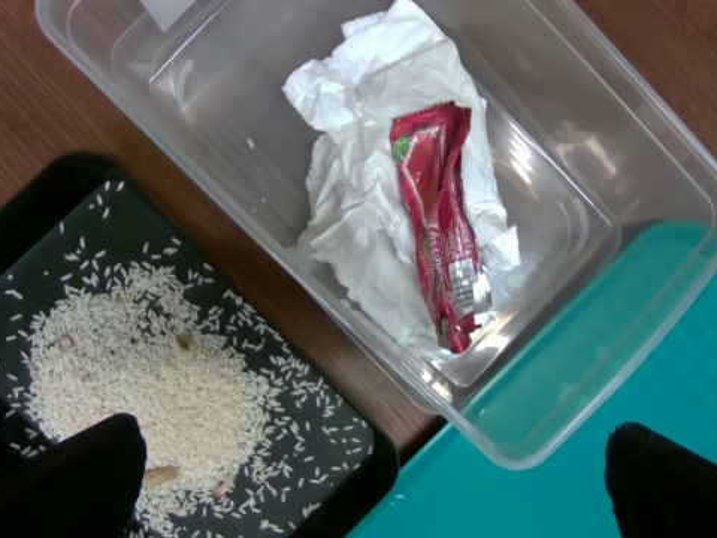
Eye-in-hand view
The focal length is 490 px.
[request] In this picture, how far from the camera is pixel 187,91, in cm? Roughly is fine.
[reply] roughly 31 cm
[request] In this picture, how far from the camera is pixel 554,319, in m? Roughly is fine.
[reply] roughly 0.33 m
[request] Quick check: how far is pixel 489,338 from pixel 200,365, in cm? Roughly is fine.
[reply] roughly 19 cm
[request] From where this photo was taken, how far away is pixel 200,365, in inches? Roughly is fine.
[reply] roughly 12 in
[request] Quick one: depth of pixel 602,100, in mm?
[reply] roughly 258 mm
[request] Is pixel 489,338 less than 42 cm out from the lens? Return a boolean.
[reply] true
